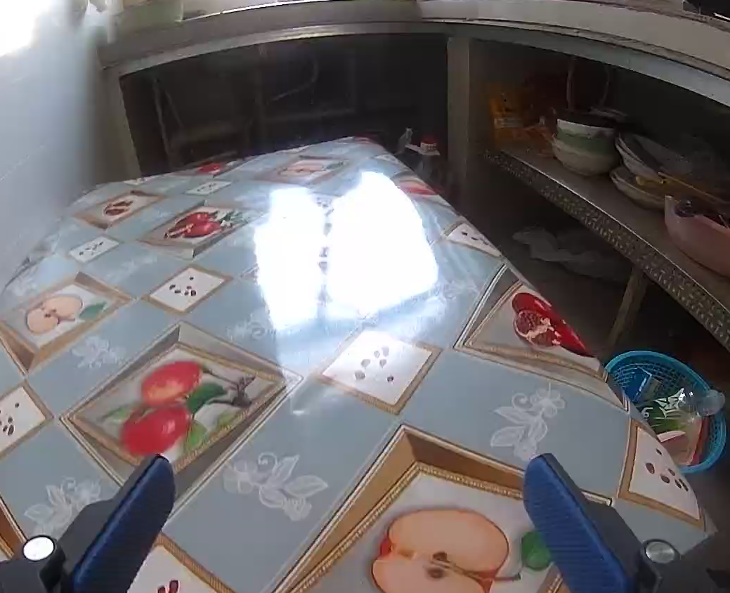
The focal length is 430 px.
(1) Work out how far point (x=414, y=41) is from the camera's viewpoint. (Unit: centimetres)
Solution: 135.2
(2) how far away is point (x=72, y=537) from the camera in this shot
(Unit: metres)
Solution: 0.063
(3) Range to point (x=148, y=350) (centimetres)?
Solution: 29.8
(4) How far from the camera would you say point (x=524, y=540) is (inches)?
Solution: 6.9
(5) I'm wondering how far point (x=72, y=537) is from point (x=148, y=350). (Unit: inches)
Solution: 10.2
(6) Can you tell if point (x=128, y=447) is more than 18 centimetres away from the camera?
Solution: Yes
